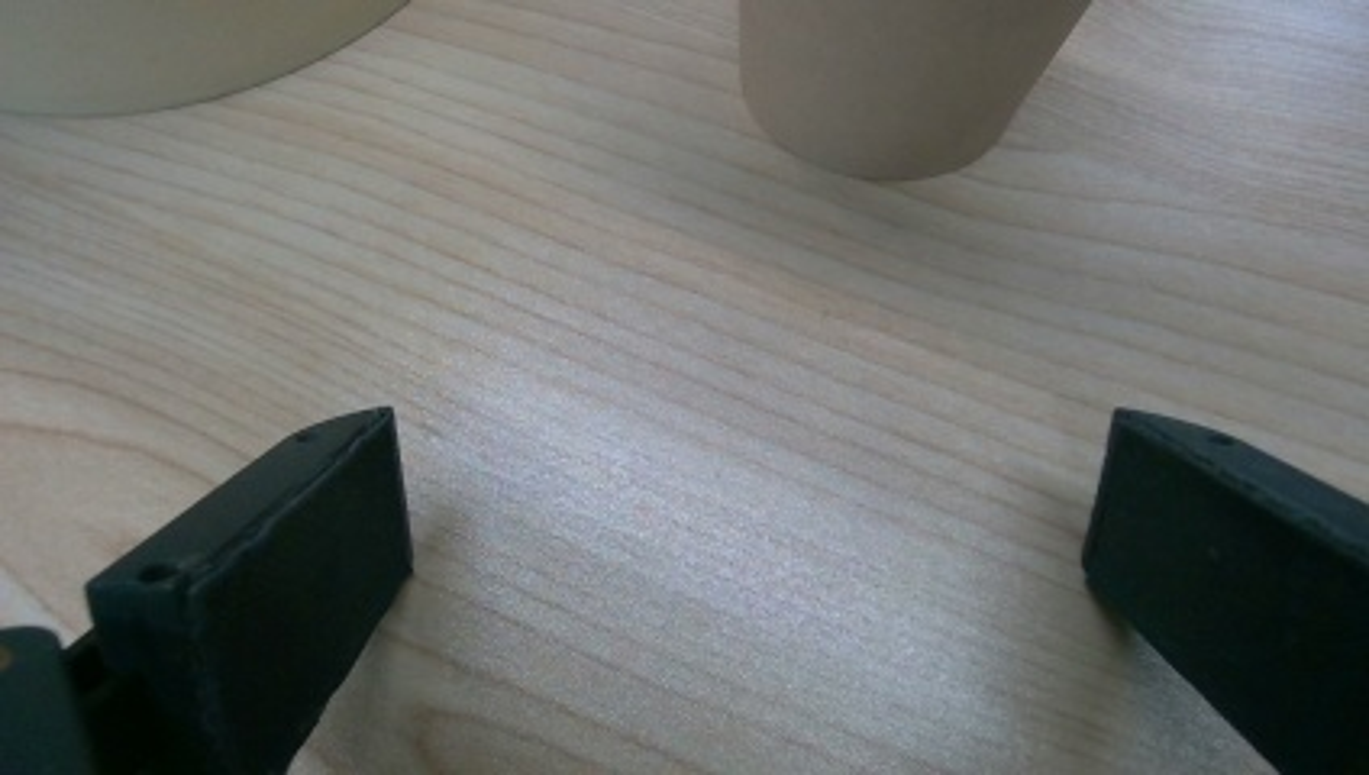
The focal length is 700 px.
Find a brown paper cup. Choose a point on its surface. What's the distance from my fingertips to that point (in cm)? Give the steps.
Where the fingertips would meet: at (738, 428), depth ~ 11.2 cm
Brown paper cup: at (886, 82), depth ~ 10.7 cm
Ahead = object depth - fingertip depth = 10.7 - 11.2 = -0.5 cm
Right of the fingertips ~ 2.2 cm
Down from the fingertips ~ -5.3 cm
Distance = sqrt(ahead**2 + right**2 + down**2) = sqrt((-0.5)**2 + 2.2**2 + (-5.3)**2) = 5.8 cm
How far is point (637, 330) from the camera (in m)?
0.114
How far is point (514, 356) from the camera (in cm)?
11.3
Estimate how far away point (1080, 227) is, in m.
0.123
